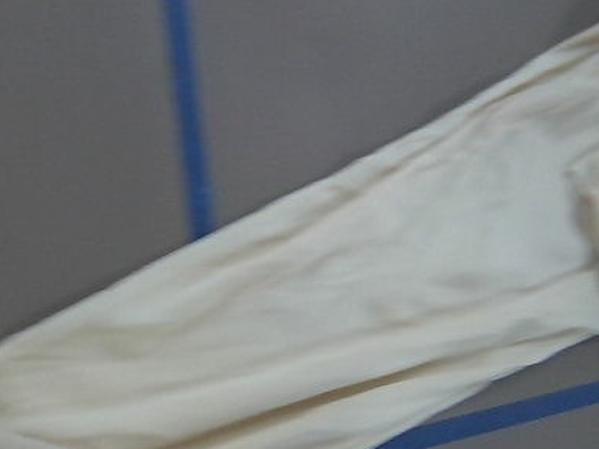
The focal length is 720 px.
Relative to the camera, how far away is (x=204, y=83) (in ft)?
1.002

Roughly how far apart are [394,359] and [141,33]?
172 millimetres

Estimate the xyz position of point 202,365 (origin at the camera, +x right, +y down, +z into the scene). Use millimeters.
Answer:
(-39, 56, 282)

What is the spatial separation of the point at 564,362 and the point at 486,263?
7.0 centimetres

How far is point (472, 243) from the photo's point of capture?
1.090ft

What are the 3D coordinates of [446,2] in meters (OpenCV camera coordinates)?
(0.070, -0.106, 0.358)

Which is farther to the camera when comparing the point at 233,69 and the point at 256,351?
the point at 233,69

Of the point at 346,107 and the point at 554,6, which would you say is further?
the point at 554,6

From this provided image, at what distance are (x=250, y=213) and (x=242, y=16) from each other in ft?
0.278

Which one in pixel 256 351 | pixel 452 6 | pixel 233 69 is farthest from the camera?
pixel 452 6

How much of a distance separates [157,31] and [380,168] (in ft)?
0.365

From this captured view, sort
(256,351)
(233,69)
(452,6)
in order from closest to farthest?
(256,351) → (233,69) → (452,6)

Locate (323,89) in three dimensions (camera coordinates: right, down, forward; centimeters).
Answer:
(1.1, -5.9, 32.7)

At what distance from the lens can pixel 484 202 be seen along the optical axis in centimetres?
34.0

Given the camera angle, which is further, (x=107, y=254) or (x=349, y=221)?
(x=349, y=221)

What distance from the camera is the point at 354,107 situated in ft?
1.086

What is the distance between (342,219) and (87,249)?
10.7 cm

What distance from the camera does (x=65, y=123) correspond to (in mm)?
282

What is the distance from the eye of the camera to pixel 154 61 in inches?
11.75

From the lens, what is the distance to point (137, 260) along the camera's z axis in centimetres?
28.4

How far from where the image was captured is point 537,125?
0.359 meters

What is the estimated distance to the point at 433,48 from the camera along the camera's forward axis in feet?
1.153

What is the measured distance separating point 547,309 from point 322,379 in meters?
0.119
